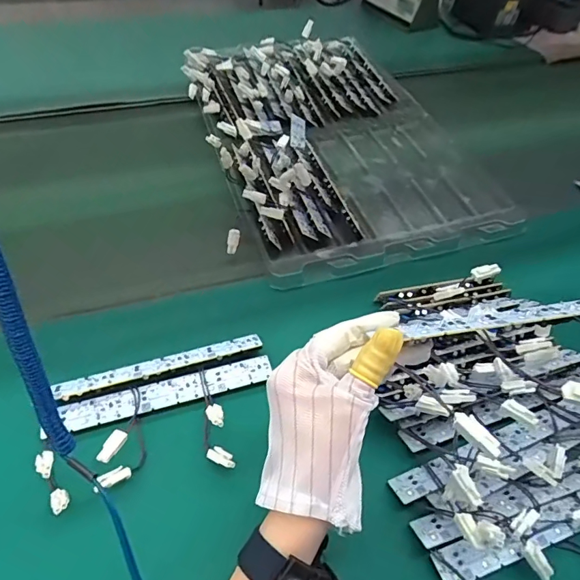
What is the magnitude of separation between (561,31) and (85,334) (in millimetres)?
969

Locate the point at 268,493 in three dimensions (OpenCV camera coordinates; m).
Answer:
(-0.012, 0.118, 0.254)

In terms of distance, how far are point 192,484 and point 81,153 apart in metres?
0.450

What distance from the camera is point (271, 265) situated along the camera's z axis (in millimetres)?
470

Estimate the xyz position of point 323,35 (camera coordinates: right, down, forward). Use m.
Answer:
(0.095, -0.716, 1.236)

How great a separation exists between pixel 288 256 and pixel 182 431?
8.41 inches

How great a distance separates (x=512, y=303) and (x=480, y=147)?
368mm

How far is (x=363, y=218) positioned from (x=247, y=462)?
321mm

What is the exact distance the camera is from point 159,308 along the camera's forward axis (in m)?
0.462

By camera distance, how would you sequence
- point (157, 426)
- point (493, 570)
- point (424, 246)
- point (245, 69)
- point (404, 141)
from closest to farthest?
1. point (493, 570)
2. point (157, 426)
3. point (424, 246)
4. point (404, 141)
5. point (245, 69)

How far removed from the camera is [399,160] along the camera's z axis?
0.606 m

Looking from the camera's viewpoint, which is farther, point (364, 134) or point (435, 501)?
point (364, 134)

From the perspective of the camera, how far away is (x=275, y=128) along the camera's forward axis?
63.5cm

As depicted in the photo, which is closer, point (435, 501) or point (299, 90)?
point (435, 501)

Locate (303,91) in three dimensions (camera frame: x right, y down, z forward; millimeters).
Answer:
(22, -309, 685)

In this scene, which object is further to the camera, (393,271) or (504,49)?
(504,49)

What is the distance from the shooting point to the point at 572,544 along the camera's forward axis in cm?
32.9

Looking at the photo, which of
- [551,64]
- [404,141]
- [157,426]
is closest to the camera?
[157,426]

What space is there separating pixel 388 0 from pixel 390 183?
52.8 cm

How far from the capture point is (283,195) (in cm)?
52.1

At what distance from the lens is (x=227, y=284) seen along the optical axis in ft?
1.548

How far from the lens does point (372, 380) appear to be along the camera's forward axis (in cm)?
25.8

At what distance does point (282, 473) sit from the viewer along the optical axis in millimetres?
252
